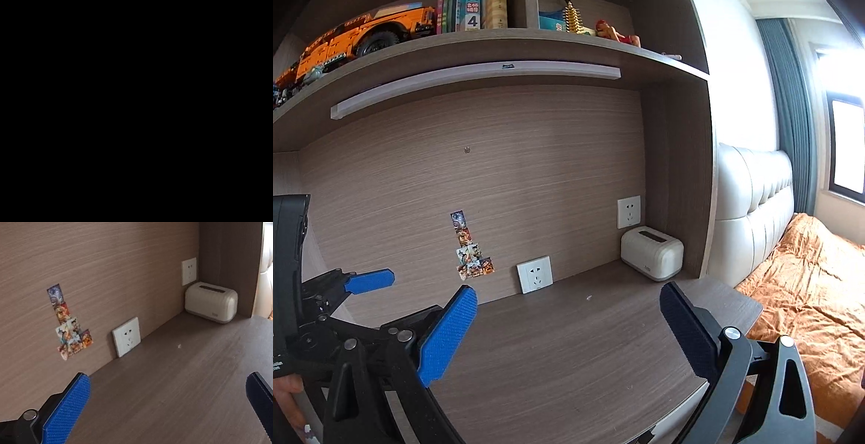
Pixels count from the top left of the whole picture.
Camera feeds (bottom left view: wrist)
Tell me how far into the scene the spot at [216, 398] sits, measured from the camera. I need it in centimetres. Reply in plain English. The camera is 36.3 centimetres from the spot at [216, 398].
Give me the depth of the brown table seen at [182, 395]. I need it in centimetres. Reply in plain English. The brown table seen at [182, 395] sits about 38.8 centimetres away.
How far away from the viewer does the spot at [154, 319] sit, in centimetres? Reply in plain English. Maybe 58.3 centimetres.
